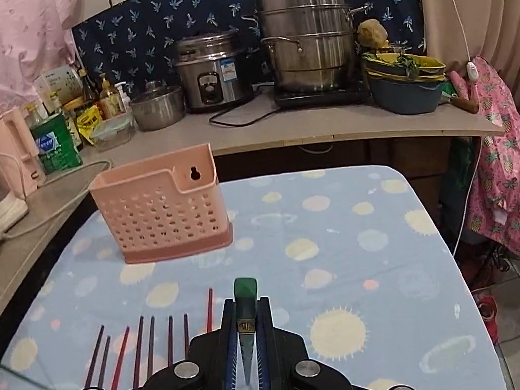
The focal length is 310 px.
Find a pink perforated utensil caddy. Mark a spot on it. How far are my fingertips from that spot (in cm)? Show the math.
Where the fingertips would meet: pixel (250, 318), depth: about 12.9 cm
Pink perforated utensil caddy: pixel (160, 205), depth: about 42.7 cm
Forward = object depth - fingertip depth = 42.7 - 12.9 = 29.8 cm
Right of the fingertips: about -12.4 cm
Down from the fingertips: about -7.6 cm
Straight-line distance = sqrt(forward^2 + right^2 + down^2) = sqrt(29.8^2 + (-12.4)^2 + (-7.6)^2) = 33.2 cm
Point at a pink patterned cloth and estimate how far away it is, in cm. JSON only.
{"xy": [510, 194], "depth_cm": 66.8}
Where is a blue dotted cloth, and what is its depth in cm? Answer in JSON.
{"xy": [355, 268], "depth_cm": 38.6}
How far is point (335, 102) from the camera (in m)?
0.823
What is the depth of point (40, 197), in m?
0.675
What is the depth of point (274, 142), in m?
0.696
